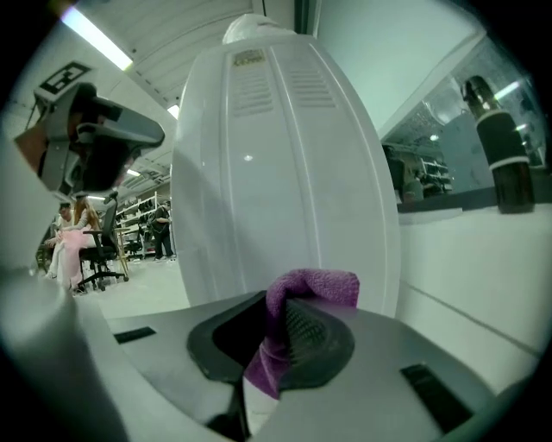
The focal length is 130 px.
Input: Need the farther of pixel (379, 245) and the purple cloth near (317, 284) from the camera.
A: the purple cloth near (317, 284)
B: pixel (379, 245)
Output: B
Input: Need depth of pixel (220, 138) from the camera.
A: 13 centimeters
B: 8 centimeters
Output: A
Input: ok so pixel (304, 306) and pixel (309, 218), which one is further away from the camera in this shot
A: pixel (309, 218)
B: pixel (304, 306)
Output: A
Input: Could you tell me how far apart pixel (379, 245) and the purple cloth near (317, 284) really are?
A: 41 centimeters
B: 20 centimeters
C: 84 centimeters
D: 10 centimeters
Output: D
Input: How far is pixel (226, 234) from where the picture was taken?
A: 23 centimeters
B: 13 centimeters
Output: B
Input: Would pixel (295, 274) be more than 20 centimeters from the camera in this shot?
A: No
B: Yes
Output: A
